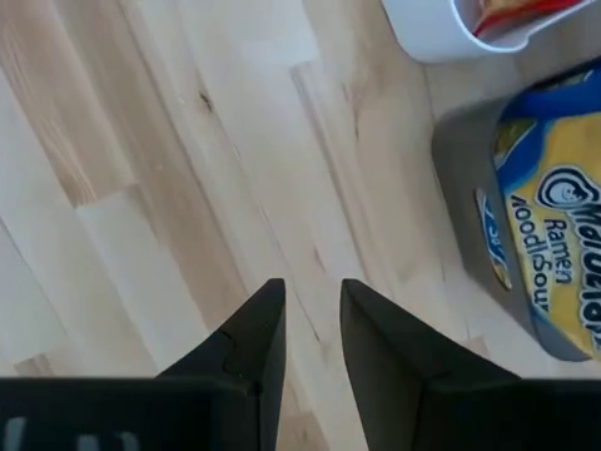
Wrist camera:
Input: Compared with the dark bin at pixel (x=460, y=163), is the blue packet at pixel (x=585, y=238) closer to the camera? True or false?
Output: true
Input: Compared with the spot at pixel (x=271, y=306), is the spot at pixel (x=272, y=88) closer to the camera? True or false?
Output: false
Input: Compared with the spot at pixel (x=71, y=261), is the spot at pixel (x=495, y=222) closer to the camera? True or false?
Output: true
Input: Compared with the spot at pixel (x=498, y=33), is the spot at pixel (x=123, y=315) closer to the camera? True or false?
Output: false
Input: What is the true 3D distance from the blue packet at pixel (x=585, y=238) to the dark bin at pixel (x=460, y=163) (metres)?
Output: ~0.074 m
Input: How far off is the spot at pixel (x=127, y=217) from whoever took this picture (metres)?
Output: Maybe 0.246 m.
